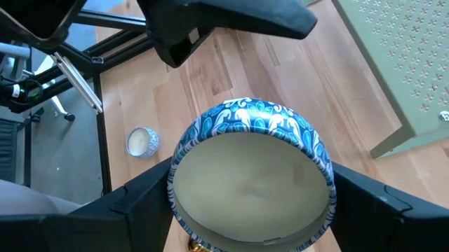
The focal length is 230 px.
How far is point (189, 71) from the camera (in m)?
0.501
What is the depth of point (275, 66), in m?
0.442
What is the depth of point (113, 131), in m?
0.525
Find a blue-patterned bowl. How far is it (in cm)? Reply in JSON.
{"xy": [253, 196], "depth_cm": 9.6}
